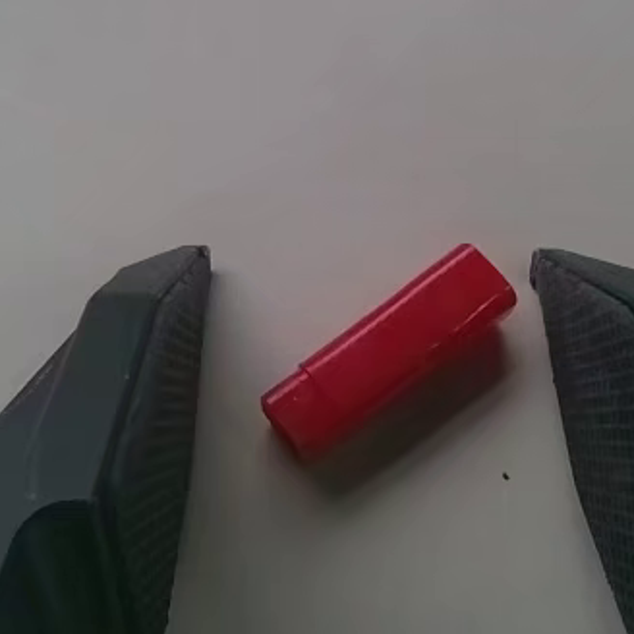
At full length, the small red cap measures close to 3.2 cm.
